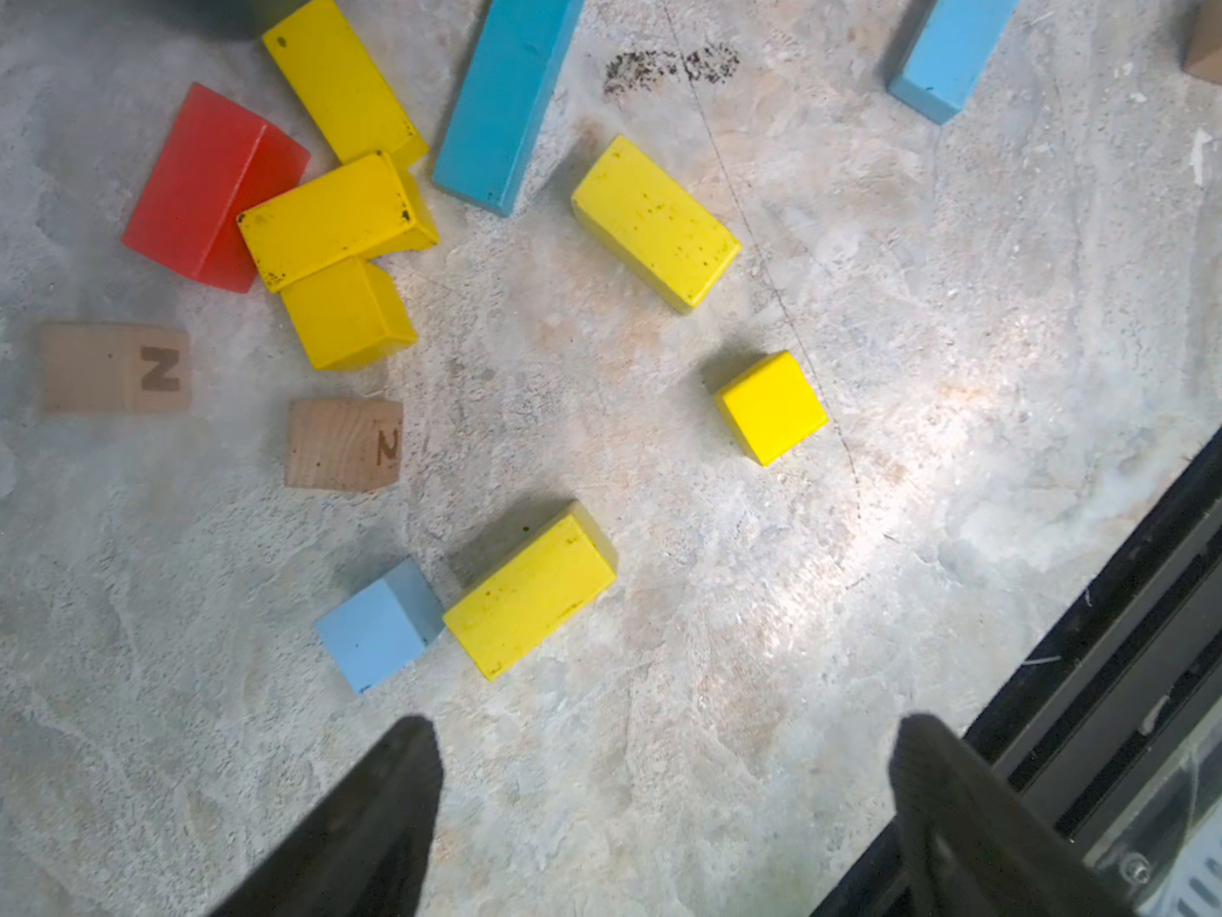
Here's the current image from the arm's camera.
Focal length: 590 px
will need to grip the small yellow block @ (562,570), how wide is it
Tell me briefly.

The true width of the small yellow block @ (562,570) is 2.9cm.

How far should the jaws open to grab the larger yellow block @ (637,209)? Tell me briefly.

The span of the larger yellow block @ (637,209) from edge to edge is 3.2cm.

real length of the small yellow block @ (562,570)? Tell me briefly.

In the real world, the longest dimension of the small yellow block @ (562,570) is about 6.2cm.

